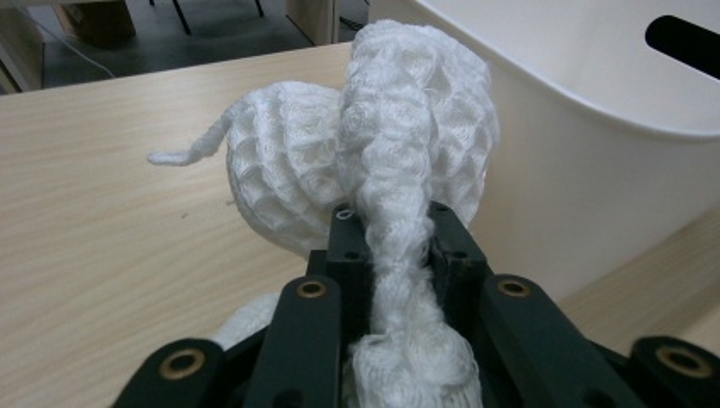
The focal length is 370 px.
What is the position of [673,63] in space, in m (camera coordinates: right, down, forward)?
(0.244, -0.110, 0.285)

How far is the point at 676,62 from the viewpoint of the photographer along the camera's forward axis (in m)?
0.284

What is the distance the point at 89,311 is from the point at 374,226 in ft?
0.655

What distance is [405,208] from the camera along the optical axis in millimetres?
87

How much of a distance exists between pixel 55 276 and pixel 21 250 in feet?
0.108

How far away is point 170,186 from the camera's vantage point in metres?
0.272

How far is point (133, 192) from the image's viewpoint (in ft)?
0.864

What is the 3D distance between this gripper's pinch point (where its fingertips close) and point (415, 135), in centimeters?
3.3

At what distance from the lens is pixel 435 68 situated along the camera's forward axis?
10.3 cm

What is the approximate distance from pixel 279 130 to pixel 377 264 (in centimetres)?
6.2

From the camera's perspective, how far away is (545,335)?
0.192 feet

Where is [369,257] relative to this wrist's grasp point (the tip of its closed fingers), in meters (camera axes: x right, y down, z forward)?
(-0.007, 0.005, -0.029)

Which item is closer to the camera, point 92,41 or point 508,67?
point 508,67

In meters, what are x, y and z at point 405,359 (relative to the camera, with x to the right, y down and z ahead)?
(0.009, 0.030, 0.071)

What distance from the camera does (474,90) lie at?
112mm

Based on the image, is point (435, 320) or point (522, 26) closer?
point (435, 320)

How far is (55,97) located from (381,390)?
1.334 ft

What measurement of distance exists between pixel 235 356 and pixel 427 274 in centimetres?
4.5

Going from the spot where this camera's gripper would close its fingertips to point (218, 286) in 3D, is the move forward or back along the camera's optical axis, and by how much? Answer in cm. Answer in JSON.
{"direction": "forward", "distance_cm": 10.7}

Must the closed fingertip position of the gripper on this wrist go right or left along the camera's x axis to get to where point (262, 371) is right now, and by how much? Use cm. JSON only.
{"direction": "left", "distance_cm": 2.4}

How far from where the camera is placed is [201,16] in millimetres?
1874

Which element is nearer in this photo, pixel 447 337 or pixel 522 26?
pixel 447 337

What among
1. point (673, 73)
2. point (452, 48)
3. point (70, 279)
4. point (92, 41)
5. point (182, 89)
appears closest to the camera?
point (452, 48)

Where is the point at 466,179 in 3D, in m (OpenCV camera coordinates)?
(0.033, -0.008, 0.116)

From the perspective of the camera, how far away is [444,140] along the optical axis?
0.343 feet

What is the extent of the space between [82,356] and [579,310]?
0.286 m

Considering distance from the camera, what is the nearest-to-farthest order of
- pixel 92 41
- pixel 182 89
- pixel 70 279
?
1. pixel 70 279
2. pixel 182 89
3. pixel 92 41
